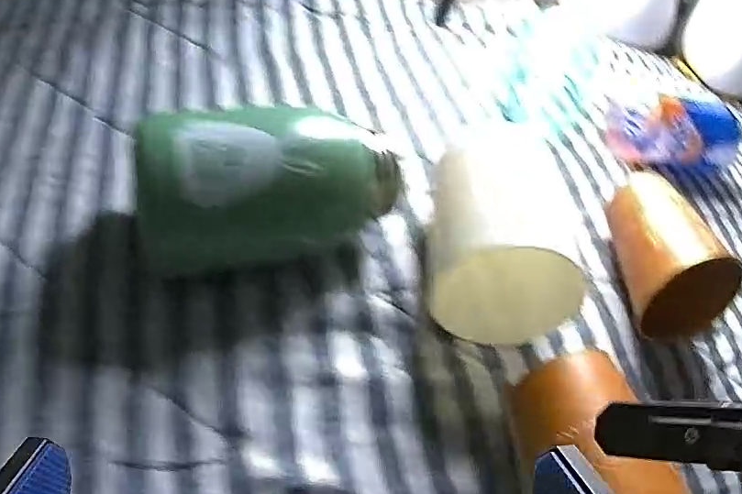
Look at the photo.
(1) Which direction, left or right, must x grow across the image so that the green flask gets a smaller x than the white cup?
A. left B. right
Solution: B
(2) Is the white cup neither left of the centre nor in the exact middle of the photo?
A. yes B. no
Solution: A
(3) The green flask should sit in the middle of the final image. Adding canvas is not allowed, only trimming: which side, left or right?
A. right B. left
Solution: A
